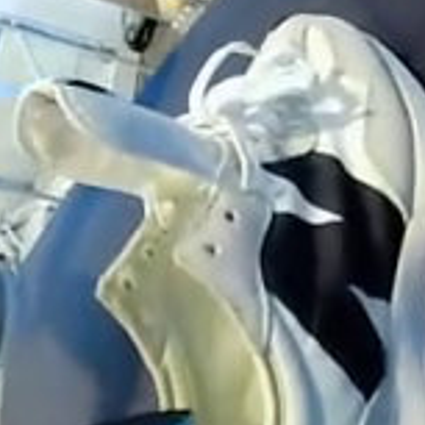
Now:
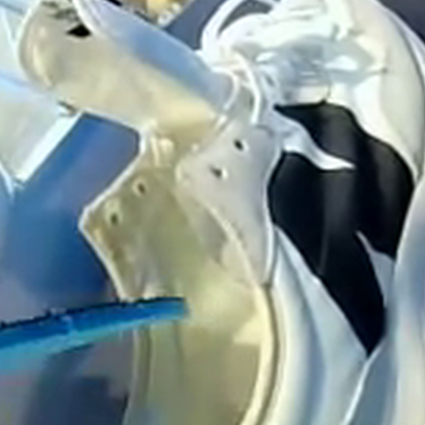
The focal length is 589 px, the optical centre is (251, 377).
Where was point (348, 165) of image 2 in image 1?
[337, 217]
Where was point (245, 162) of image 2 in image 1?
[237, 233]
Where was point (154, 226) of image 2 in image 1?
[167, 288]
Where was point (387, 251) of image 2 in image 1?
[382, 296]
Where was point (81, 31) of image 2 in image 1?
[70, 124]
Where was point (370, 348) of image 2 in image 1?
[369, 394]
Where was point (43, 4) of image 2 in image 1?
[32, 94]
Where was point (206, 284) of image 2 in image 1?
[219, 338]
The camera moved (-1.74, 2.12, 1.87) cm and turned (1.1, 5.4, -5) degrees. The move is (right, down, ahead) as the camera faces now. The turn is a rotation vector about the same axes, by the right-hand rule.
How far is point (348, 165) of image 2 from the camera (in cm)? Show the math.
Same point in image 1: (337, 217)
Lens distortion: too large to triangulate
Depth by eye ≈ 19.6 cm
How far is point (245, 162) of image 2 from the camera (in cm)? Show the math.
Same point in image 1: (237, 233)
Lens distortion: too large to triangulate
Depth by eye ≈ 17.4 cm
